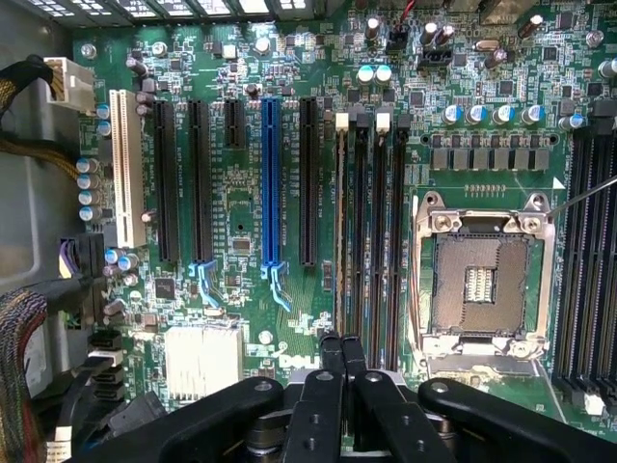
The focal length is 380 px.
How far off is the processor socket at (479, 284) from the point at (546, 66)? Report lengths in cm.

11.9 centimetres.

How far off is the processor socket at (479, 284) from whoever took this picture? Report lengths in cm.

21.0 centimetres.

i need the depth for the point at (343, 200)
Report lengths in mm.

210 millimetres.

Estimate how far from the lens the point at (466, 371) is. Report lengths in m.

0.213 metres.

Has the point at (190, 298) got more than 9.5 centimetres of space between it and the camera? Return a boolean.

True

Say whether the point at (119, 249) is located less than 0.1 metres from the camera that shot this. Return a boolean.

False

